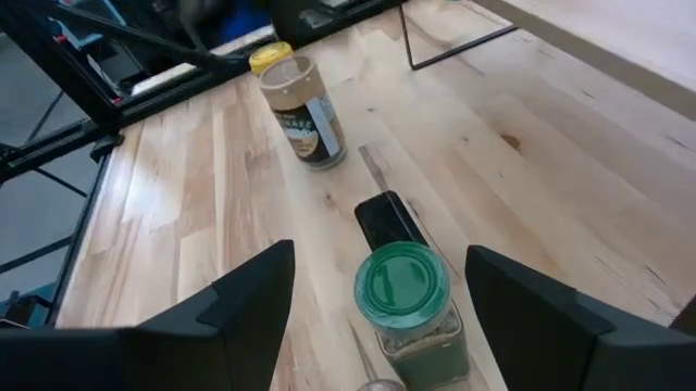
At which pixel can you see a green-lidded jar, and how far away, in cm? (412,299), 15.6 cm
